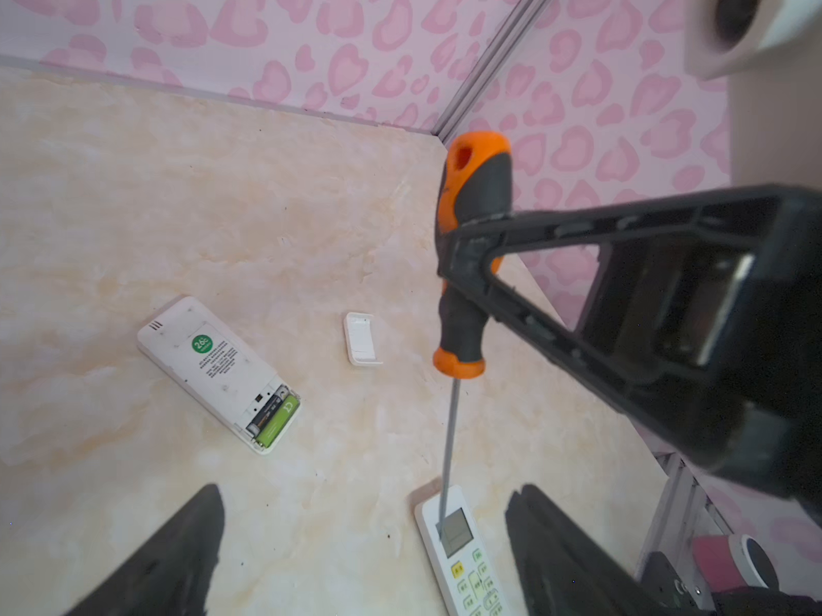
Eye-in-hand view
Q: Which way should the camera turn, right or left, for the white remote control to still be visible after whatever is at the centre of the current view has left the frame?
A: left
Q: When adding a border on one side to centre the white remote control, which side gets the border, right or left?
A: left
